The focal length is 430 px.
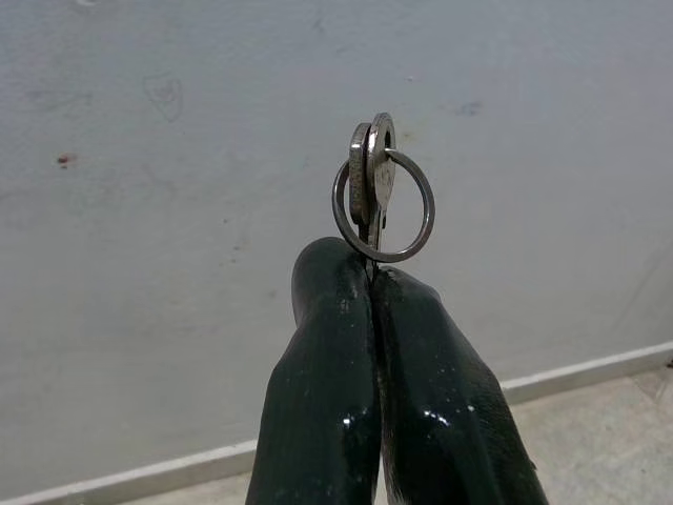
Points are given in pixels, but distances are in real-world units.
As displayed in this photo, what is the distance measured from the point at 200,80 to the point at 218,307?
0.907 ft

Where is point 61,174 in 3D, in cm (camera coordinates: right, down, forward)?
(-24.9, -7.2, 37.6)

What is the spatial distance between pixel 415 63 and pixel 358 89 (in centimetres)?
6.1

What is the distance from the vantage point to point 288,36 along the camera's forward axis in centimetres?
35.5

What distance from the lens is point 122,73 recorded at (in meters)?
0.34

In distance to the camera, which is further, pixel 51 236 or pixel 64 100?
pixel 51 236

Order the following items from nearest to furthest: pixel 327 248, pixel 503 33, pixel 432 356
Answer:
pixel 432 356 → pixel 327 248 → pixel 503 33

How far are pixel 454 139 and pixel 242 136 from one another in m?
0.23

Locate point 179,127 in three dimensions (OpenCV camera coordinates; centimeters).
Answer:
(-14.3, -11.4, 37.9)

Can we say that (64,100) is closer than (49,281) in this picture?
Yes

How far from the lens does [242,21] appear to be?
1.112 ft

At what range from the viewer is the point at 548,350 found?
0.85 meters

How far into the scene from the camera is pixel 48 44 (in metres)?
0.31

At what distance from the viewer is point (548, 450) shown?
856 millimetres

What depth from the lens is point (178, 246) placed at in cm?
45.9

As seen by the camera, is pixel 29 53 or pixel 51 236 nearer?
pixel 29 53

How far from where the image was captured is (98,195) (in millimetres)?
399

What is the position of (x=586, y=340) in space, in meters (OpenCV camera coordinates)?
(0.523, 0.181, 0.871)

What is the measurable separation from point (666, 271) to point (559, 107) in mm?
540

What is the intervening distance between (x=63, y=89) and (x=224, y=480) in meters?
0.70

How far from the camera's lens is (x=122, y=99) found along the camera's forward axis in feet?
1.15

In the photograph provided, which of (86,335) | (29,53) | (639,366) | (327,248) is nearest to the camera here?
(327,248)

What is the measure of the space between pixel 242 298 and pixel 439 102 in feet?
1.06
